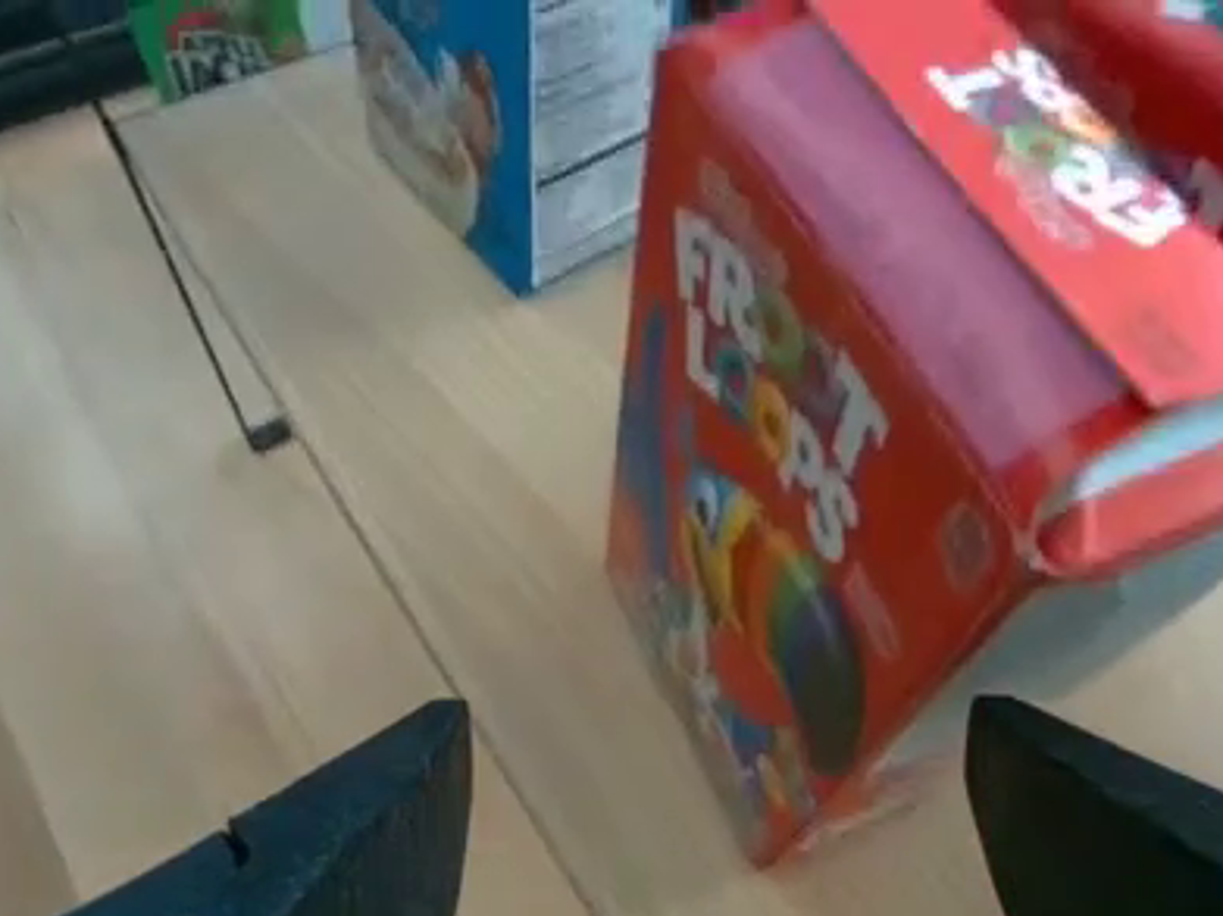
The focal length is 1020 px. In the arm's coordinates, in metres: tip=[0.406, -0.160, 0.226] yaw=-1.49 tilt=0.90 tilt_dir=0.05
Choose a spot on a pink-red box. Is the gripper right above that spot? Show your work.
Pink-red box: pixel (846, 470)
Where the gripper would land: (673, 913)
Error right in the picture ≈ 0.011 m
Error up in the picture ≈ 0.025 m
Picture right, in the arm's axes = (cos(yaw), sin(yaw)) = (cos(-1.49), sin(-1.49)) = (0.081, -0.997)
Picture up, in the arm's axes = (-sin(yaw), cos(yaw)) = (0.997, 0.081)
Move = error right × picture right + error up × picture up = 0.011 × (0.081, -0.997) + 0.025 × (0.997, 0.081) = (0.026, -0.009) m
Goal = tip + move = (0.406, -0.160) + (0.026, -0.009) = (0.432, -0.169) m
Length of the move = √(0.026² + (-0.009)²) = 0.028 m
Lined up (within 0.02 m)? 0.028 ≥ 0.02, so no
